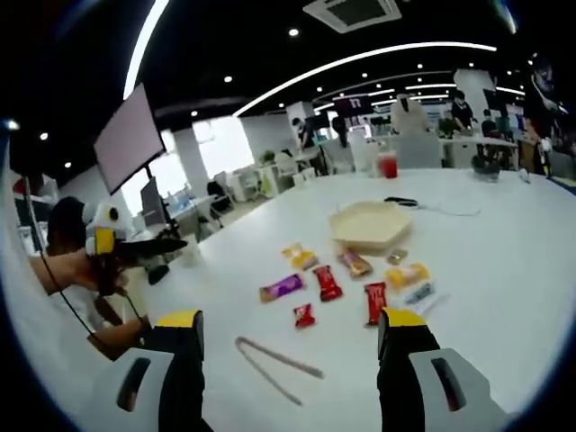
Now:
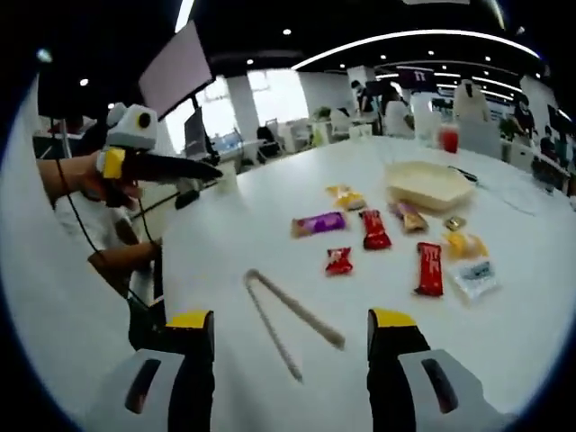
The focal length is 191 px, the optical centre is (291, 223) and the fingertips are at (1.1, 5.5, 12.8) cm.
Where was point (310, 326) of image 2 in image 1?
[296, 368]
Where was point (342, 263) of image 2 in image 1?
[306, 317]
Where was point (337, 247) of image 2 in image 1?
[300, 304]
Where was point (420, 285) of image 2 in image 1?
[370, 320]
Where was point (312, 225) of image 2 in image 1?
[277, 290]
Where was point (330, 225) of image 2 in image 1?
[291, 287]
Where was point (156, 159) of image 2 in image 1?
[131, 245]
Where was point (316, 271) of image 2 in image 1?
[288, 328]
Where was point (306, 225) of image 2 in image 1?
[272, 291]
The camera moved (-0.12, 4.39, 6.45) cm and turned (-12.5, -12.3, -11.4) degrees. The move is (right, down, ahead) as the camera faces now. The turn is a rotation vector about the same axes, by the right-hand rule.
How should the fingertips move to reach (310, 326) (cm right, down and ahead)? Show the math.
Match in image 1: (296, 368)
Lens distortion: too large to triangulate
Estimated depth ~ 16.0 cm
Right of the camera ~ 1.7 cm
Down from the camera ~ 9.7 cm
From the fingertips = (right, down, depth) - fingertips = (1.7, 9.7, 16.0) - (1.1, 5.5, 12.8) = (0.6, 4.2, 3.2) cm
Would the fingertips close on that exact spot? no
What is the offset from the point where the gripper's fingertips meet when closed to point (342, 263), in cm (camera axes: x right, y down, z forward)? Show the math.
Match in image 1: (306, 317)
Lens distortion: too large to triangulate
Estimated depth ~ 20.7 cm
Right of the camera ~ 5.7 cm
Down from the camera ~ 4.5 cm
From the fingertips = (right, down, depth) - fingertips = (5.7, 4.5, 20.7) - (1.1, 5.5, 12.8) = (4.6, -1.0, 7.9) cm
Would the fingertips close on that exact spot? no
